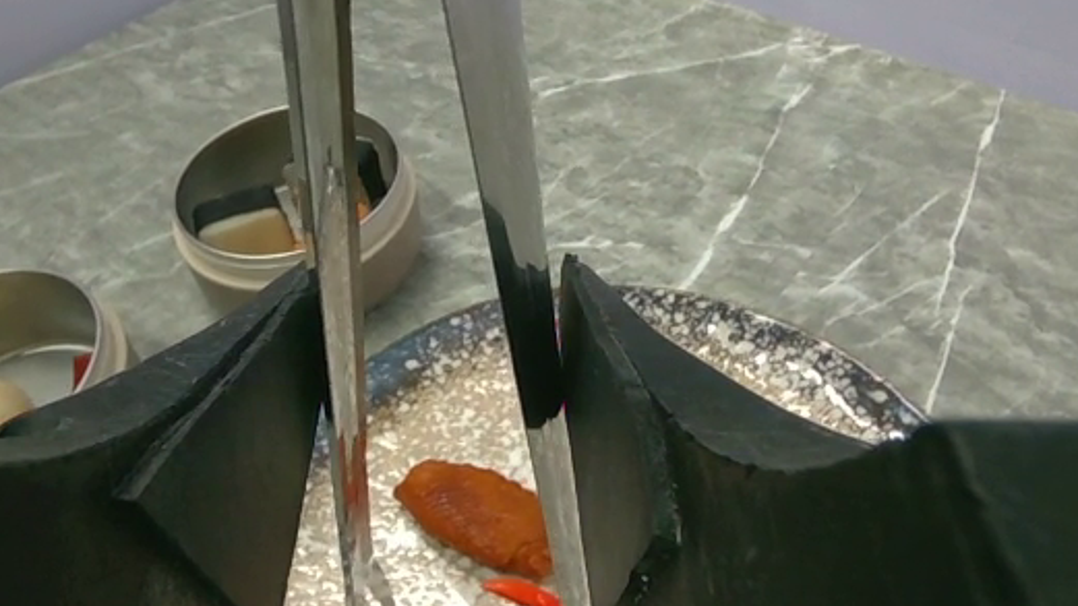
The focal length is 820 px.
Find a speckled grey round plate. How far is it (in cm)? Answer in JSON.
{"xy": [443, 383], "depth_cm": 34.1}
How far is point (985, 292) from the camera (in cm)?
36.1
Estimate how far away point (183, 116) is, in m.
0.524
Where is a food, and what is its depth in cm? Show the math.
Location: (470, 507)
Endpoints: (461, 551), (501, 476)
Apparent size = sqrt((501 - 461)**2 + (551 - 476)**2) = 85 px
Actual size ~ 2.9 cm
Depth = focal length * actual size / apparent size = 820 * 2.9 / 85 = 28.0 cm
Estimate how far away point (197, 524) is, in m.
0.080
